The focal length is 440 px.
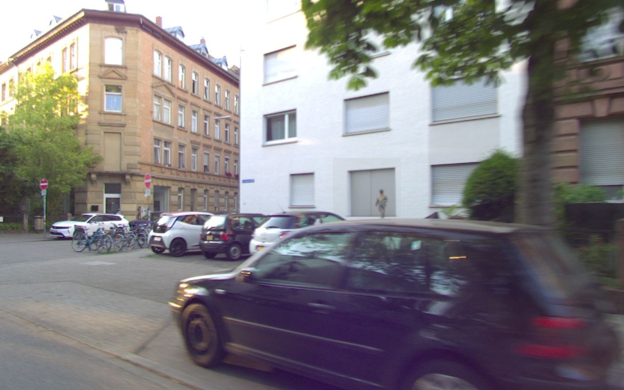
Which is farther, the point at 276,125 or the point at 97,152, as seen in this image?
the point at 97,152

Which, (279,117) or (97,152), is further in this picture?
(97,152)

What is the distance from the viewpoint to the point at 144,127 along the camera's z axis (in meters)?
32.2

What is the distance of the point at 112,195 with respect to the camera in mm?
31042

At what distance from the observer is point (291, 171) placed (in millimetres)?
19085

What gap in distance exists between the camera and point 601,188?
38.8ft

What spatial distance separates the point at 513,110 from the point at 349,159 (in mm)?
5857

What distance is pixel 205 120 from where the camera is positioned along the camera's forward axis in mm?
41748

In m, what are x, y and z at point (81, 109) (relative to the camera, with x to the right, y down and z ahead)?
(-16.80, -6.05, 30.99)

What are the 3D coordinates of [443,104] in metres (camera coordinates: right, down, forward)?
(4.39, -2.95, 15.36)

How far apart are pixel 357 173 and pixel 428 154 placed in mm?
2903

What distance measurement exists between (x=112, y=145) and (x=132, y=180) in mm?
2829

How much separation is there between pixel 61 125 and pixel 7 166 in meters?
4.11

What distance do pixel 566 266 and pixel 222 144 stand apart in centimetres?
4317

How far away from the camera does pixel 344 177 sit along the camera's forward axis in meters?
17.5

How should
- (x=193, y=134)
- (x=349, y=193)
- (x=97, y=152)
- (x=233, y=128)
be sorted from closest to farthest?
(x=349, y=193), (x=97, y=152), (x=193, y=134), (x=233, y=128)

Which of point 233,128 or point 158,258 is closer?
point 158,258

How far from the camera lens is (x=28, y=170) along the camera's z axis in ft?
87.6

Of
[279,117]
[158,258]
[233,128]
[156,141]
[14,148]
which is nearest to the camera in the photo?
[158,258]

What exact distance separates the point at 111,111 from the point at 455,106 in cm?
2525

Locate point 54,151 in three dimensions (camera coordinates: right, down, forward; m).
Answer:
(-15.43, -2.53, 25.30)

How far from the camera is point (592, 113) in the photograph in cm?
1276

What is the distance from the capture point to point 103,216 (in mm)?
25033
